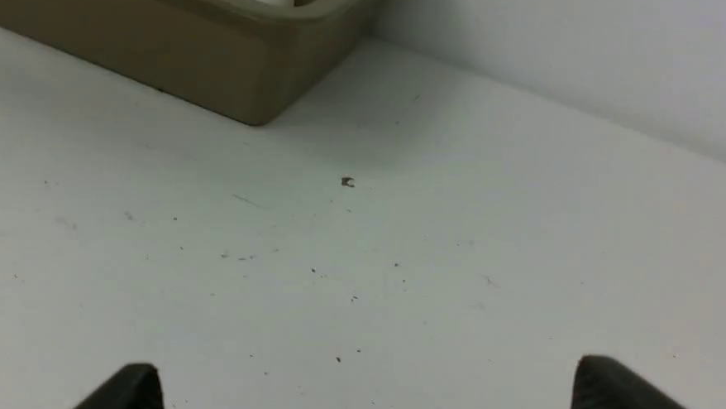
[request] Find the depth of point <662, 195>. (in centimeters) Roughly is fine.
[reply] 51 cm
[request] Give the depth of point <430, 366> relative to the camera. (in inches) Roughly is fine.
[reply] 13 in
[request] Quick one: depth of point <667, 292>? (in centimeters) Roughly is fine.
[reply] 42 cm
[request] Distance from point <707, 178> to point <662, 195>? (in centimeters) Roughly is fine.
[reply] 6 cm
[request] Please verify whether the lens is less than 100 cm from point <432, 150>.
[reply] Yes
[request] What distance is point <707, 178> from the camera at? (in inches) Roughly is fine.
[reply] 21 in
